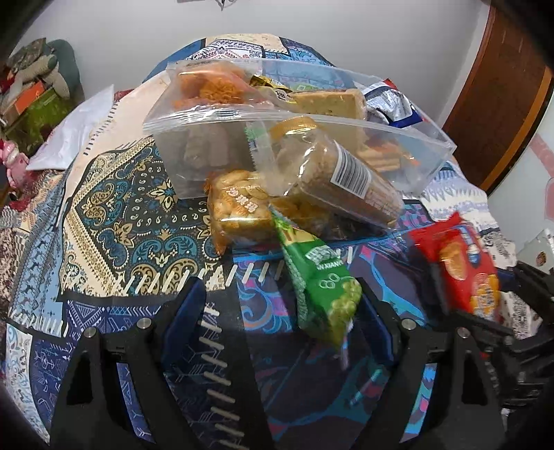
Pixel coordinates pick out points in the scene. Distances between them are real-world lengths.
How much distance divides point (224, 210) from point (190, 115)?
0.192ft

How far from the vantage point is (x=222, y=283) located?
119mm

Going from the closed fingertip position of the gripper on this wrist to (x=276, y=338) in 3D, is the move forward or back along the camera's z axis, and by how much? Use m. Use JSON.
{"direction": "back", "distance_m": 0.028}

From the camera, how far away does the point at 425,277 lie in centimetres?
13.1

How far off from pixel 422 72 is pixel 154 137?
6.425ft

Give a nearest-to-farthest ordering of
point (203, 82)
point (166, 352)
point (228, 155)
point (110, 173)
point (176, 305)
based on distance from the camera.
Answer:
point (166, 352), point (176, 305), point (203, 82), point (228, 155), point (110, 173)

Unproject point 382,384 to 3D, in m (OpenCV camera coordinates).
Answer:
(0.061, 0.093, 0.086)

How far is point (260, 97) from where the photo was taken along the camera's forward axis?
0.128 metres

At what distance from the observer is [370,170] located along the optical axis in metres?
0.109

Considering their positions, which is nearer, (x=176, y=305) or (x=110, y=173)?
(x=176, y=305)

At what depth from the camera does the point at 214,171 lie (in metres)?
0.138

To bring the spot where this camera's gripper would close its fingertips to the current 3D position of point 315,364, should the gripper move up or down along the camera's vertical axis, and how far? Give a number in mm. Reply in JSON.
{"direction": "down", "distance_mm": 40}

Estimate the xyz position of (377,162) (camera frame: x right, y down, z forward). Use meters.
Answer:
(0.081, -0.049, 0.153)

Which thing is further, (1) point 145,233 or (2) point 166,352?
(1) point 145,233

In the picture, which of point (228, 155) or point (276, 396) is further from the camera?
point (228, 155)

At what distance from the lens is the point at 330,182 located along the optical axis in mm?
91

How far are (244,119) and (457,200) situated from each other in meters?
0.274

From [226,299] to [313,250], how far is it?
0.057m

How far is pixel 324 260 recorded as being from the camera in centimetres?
9.4

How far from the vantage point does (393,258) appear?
0.141 metres

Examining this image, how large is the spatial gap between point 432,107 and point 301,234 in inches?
86.99

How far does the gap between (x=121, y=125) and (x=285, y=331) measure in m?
0.323

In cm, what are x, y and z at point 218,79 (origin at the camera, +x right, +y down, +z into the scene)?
(-3.5, -8.6, 10.2)

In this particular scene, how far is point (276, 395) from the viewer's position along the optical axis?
0.268 ft

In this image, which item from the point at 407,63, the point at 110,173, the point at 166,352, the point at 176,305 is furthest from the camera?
the point at 407,63

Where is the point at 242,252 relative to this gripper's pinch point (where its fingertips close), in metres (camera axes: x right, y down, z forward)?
(-0.022, -0.016, 0.003)

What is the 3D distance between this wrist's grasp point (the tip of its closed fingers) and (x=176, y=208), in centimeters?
9.2
